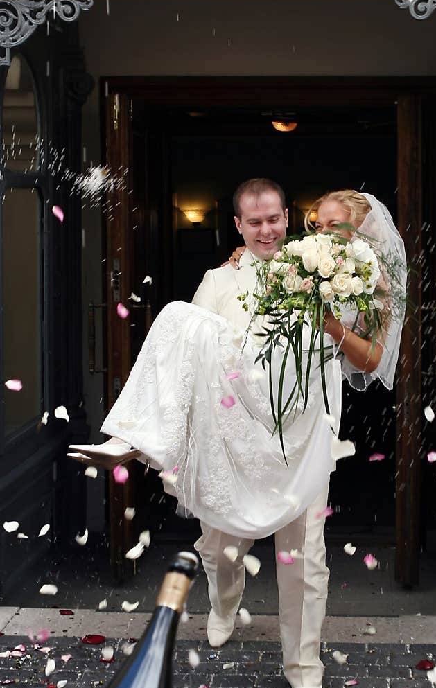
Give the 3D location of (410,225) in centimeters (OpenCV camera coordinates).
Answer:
(115, -71, 661)

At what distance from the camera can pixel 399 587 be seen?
7.06 m

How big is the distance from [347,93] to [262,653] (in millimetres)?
4092

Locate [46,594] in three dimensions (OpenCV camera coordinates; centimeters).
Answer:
(-108, 158, 691)

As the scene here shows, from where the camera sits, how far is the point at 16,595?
6530 millimetres

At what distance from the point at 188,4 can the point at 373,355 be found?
4.21m

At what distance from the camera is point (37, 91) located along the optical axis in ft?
23.1

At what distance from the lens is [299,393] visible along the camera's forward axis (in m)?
4.49

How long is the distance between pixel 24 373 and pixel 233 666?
2.56 meters

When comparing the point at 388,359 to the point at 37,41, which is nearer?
the point at 388,359

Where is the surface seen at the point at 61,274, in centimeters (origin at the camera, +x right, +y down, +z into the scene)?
(-108, -48, 765)

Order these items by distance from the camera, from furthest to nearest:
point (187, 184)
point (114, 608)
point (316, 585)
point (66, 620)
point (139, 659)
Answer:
point (187, 184)
point (114, 608)
point (66, 620)
point (316, 585)
point (139, 659)

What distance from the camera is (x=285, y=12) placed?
305 inches

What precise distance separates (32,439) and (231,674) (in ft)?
8.44

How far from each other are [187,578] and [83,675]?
3565mm

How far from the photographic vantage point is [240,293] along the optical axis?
16.1ft

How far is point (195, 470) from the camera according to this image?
482 cm

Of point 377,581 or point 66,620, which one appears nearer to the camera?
point 66,620

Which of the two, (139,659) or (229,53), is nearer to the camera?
(139,659)

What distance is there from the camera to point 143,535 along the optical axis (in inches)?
218

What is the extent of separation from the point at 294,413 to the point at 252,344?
346mm

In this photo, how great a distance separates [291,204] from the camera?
17.3 meters

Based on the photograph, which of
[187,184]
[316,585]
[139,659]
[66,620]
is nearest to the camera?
[139,659]
